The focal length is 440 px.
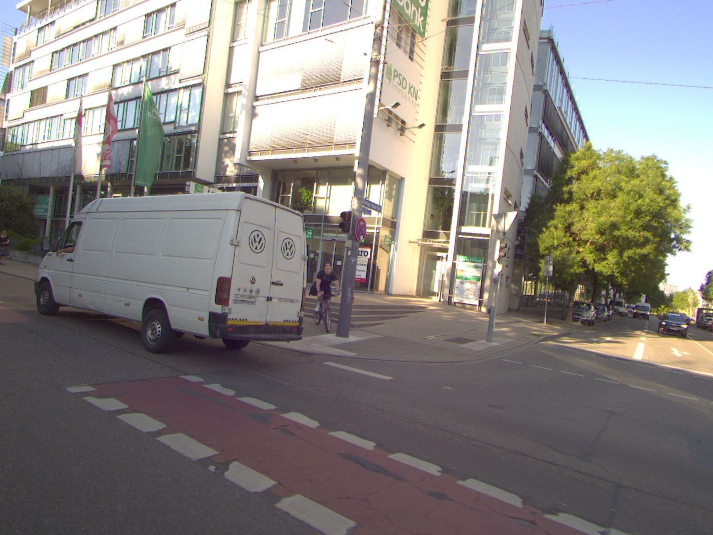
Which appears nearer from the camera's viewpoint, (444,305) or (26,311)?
(26,311)

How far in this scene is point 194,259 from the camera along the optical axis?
6.69m

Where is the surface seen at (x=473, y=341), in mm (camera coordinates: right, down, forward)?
(3625, 2198, 13520)

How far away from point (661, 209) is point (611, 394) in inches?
738

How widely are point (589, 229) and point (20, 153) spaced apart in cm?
5374

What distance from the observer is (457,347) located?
12018 millimetres

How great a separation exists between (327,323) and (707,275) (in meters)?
61.5

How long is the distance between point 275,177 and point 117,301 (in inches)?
856

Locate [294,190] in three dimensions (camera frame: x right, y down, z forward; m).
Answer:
(-4.26, -5.09, 30.36)

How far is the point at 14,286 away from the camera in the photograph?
1386 centimetres

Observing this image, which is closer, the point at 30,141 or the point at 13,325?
the point at 13,325

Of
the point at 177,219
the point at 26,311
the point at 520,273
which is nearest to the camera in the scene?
the point at 177,219

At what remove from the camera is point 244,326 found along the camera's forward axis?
6010mm

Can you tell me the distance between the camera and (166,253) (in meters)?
7.10

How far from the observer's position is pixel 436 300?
25.6 metres

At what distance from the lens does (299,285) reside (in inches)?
279

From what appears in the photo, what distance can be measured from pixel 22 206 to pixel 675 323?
47.8 meters

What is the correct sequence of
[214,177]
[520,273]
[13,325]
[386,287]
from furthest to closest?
1. [520,273]
2. [214,177]
3. [386,287]
4. [13,325]

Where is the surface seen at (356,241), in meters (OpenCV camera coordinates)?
(0.01, -0.64, 11.53)

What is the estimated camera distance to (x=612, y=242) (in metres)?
26.0

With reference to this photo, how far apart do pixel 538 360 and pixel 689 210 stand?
20.7 m

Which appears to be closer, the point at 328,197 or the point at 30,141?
the point at 328,197

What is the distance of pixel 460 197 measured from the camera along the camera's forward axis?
23.5 metres
